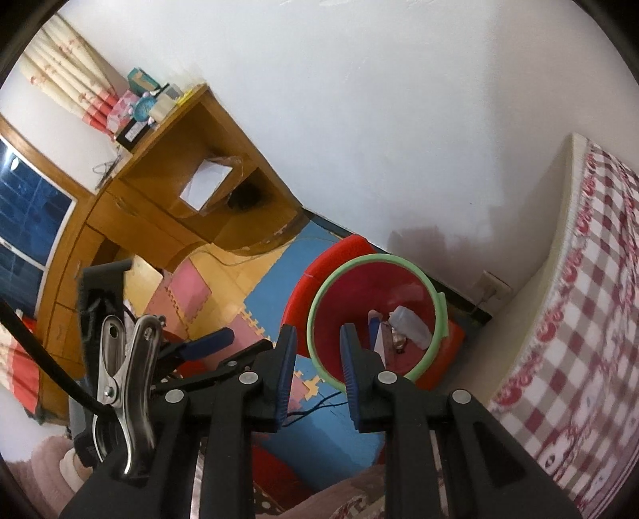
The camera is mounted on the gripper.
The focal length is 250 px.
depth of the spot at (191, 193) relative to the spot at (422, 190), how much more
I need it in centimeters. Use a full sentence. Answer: The additional distance from the camera to the spot at (191, 193), beyond the spot at (422, 190), is 52.4 centimetres.
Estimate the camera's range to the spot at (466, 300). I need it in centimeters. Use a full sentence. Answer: The estimated depth of the spot at (466, 300) from the camera is 65.2 centimetres.
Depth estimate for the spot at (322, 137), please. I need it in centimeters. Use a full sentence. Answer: The spot at (322, 137) appears at a camera distance of 47.6 centimetres.
